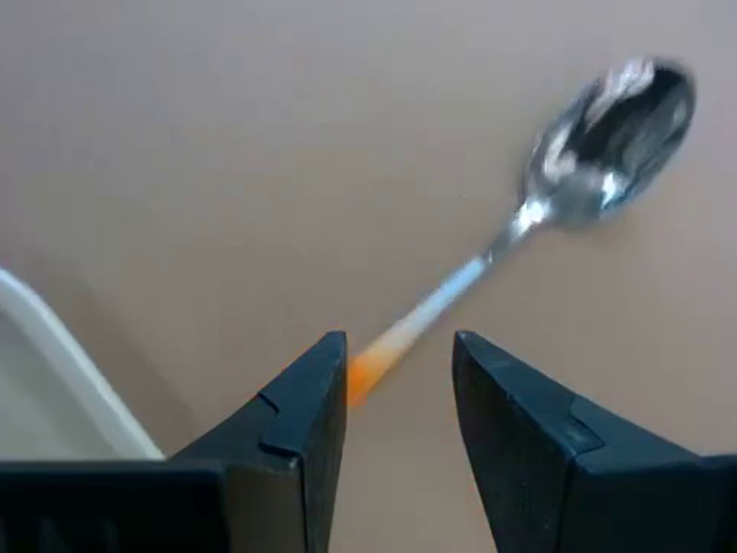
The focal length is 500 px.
[request] How much distance separates the camera from the spot at <703, 440> in m?
[reply] Roughly 0.163 meters.
[request] distance camera the spot at <29, 205>
Answer in m.
[reply] Roughly 0.196 meters.
[request] I'd like the distance from the camera to the spot at <593, 294>. Answer in m.
[reply] Roughly 0.170 meters.
[request] From the camera, how far is the spot at <418, 420> in m?
[reply] Roughly 0.176 meters.
[request] Which of the spot at <691, 143> and the spot at <13, 71> is the camera farther from?
[reply] The spot at <13, 71>.
[request] 0.35 meters — is the spot at <361, 205> closer than that to the camera? Return a boolean.
[reply] True
